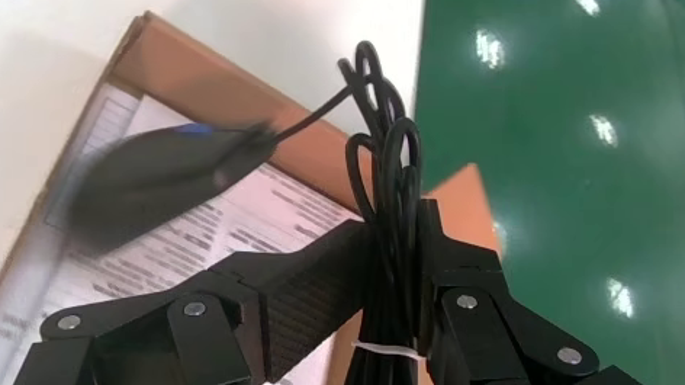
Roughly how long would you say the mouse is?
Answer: 3.5 in
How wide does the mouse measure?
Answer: 1.5 in
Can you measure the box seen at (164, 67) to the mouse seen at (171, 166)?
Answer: 1.7 in
